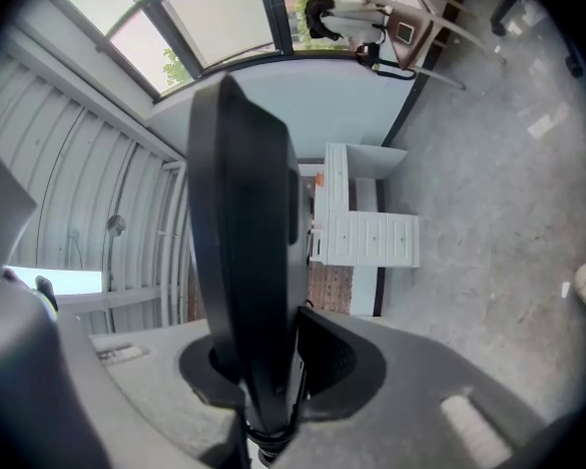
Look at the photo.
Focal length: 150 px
Which of the spot at pixel (377,286) and the spot at pixel (337,146) is at the greater distance from the camera? the spot at pixel (377,286)
Which of the spot at pixel (380,228) and the spot at pixel (295,136) is at the greater distance from the camera? the spot at pixel (295,136)
Give the depth of the spot at pixel (287,113) relative to the camera. No need to be exact. 119 cm
